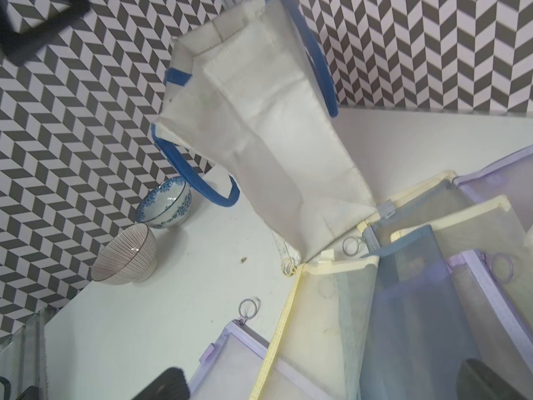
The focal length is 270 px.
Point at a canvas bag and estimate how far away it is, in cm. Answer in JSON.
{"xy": [250, 100], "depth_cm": 26.1}
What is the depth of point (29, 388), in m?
0.419
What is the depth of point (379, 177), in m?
0.422
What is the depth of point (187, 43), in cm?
42.3
